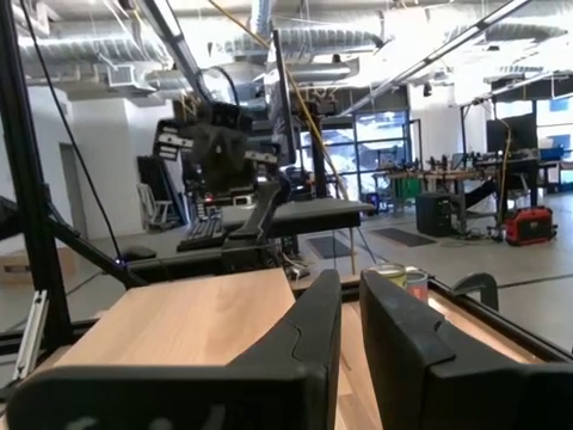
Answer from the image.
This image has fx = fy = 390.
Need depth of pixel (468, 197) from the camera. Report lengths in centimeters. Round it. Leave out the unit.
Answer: 457
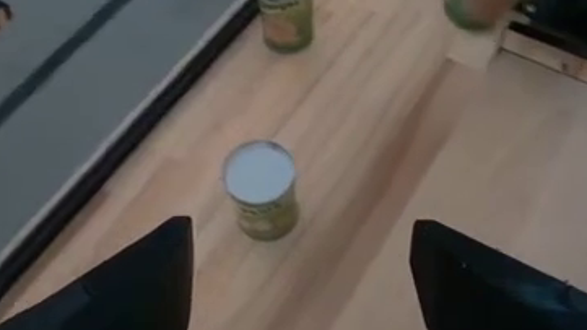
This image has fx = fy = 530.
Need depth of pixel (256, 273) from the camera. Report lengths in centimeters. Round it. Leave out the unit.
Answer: 54
